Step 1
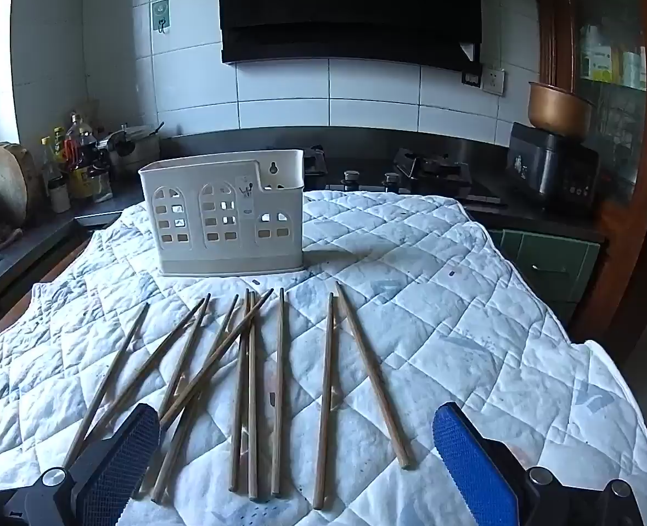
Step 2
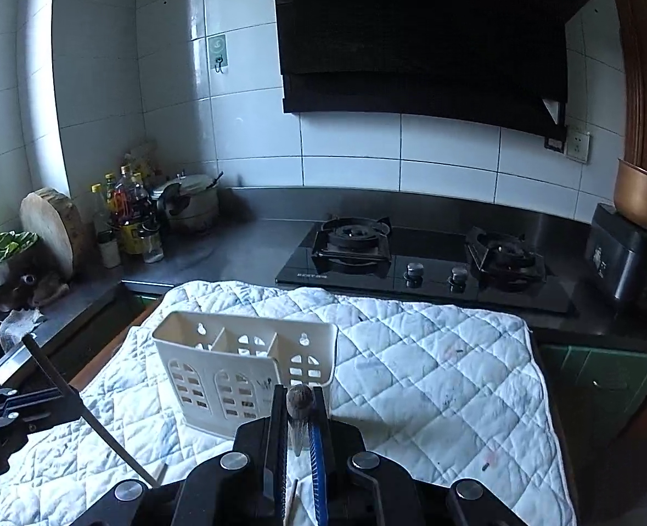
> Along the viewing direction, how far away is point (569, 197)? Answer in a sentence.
I'd estimate 93.2 centimetres.
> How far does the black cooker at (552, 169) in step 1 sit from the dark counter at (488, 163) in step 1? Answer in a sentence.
It comes to 42.8 centimetres.
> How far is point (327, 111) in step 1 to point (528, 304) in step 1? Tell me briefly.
100.7 centimetres
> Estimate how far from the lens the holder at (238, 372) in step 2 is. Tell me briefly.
Somewhere near 30.5 centimetres.
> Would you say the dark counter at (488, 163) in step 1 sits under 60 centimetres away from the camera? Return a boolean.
false
